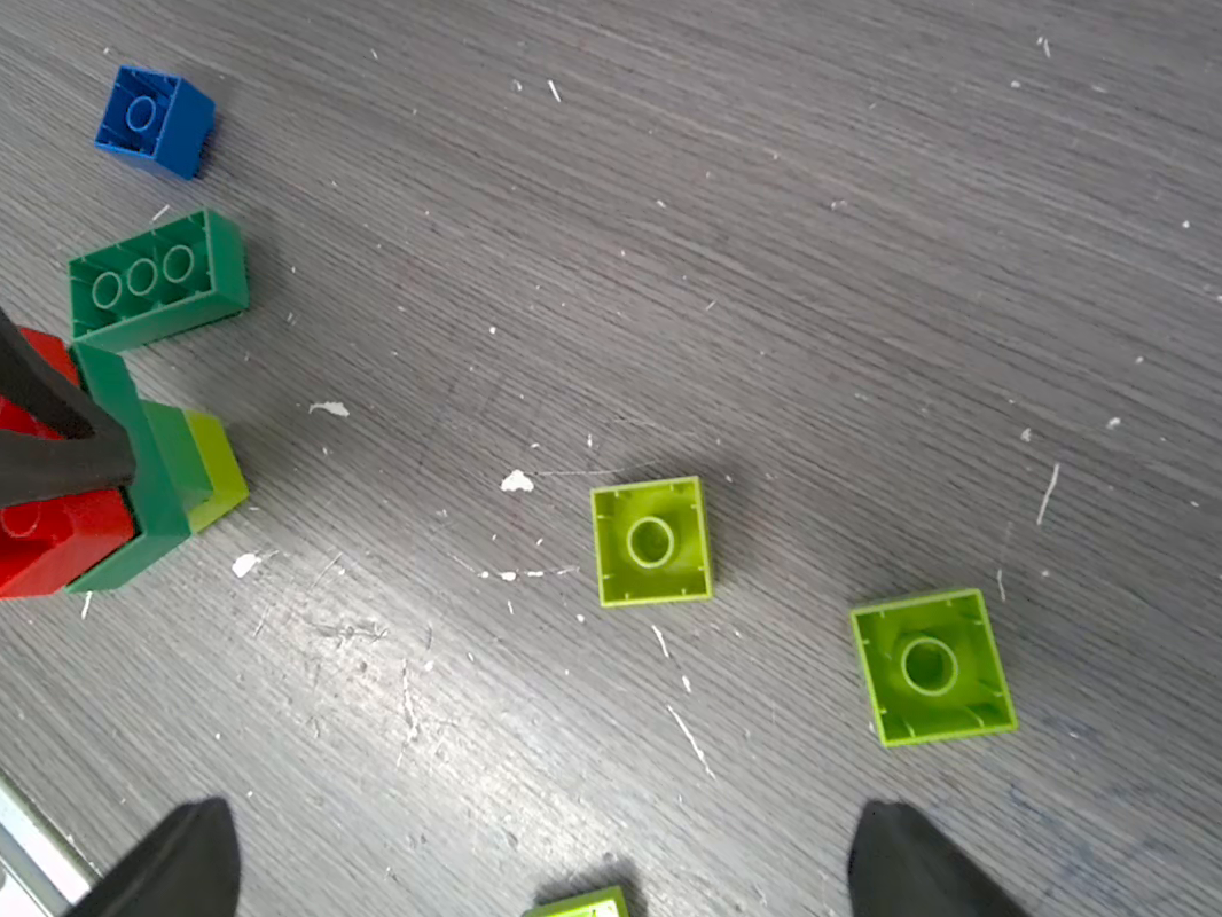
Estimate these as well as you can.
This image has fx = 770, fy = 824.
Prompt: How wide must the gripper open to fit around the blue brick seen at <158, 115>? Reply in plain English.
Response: Close to 41 mm.

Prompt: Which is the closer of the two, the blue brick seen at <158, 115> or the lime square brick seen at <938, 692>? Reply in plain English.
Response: It's the lime square brick.

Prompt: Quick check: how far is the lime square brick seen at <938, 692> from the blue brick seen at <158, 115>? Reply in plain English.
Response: About 321 mm apart.

